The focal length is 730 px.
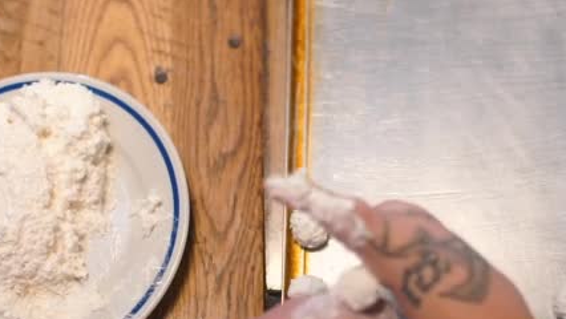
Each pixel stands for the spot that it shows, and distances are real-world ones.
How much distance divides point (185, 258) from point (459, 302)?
0.32 metres

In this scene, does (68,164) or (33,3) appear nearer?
(68,164)

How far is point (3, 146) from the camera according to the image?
2.15ft

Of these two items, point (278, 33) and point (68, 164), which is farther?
point (278, 33)

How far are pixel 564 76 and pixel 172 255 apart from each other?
0.43 metres

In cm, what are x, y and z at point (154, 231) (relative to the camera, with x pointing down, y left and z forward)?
(7, 12, 66)

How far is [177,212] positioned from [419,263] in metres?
0.27

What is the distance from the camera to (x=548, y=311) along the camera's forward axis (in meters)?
0.69

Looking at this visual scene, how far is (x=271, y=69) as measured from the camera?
0.77 m

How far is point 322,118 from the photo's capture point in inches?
29.2

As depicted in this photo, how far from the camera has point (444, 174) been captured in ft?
2.38

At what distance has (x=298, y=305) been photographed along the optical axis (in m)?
0.50

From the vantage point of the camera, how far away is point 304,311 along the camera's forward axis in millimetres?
491

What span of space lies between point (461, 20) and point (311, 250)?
29 centimetres

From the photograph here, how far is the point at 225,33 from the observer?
0.77m

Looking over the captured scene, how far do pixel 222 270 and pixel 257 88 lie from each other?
191 mm

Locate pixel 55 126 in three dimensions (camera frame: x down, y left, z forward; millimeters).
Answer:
(-30, 210, 671)

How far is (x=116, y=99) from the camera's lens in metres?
0.69

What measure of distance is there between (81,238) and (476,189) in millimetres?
383

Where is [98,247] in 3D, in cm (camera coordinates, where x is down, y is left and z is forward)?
(8, 17, 68)
